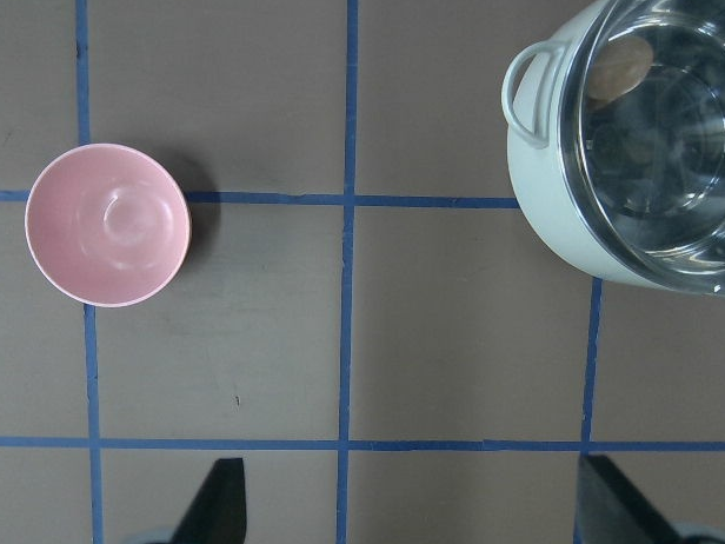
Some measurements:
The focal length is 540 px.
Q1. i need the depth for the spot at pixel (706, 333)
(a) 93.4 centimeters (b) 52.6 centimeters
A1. (b)

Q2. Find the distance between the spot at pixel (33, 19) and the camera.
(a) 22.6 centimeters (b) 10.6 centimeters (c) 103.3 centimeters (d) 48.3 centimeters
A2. (d)

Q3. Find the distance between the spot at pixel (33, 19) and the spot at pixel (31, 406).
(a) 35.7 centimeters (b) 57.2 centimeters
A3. (a)

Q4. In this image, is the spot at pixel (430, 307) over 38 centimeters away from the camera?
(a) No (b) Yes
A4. (b)

